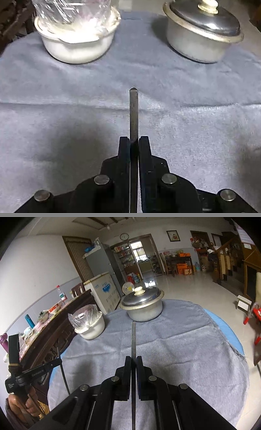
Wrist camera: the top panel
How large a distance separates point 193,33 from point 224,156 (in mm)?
266

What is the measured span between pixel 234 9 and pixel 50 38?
142.41 inches

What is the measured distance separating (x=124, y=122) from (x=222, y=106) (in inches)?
8.29

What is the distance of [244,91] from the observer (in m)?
0.410

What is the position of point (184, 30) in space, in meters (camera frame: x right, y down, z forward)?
(0.123, -0.171, 0.395)

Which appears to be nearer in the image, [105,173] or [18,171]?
[105,173]

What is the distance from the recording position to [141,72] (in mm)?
397

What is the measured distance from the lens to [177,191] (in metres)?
0.074

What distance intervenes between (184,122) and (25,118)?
0.277 m

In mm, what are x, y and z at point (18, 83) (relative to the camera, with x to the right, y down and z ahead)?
(-223, -42, 330)

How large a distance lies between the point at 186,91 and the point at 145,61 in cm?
11.6

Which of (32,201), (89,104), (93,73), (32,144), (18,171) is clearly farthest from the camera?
(93,73)

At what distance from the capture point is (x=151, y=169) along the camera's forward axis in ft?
0.292

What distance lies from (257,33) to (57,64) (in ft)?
9.806

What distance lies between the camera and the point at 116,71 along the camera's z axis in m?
0.388

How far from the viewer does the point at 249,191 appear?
25.6 centimetres

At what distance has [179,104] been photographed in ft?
1.164

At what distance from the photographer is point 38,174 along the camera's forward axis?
0.238 meters

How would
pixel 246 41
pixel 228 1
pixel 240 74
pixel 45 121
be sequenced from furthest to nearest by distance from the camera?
pixel 228 1 > pixel 246 41 > pixel 240 74 > pixel 45 121

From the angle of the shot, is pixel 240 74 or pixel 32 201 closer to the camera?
pixel 32 201

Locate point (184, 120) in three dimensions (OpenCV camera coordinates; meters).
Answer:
(0.098, 0.026, 0.334)

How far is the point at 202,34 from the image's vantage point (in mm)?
363

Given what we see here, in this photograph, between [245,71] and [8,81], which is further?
[245,71]
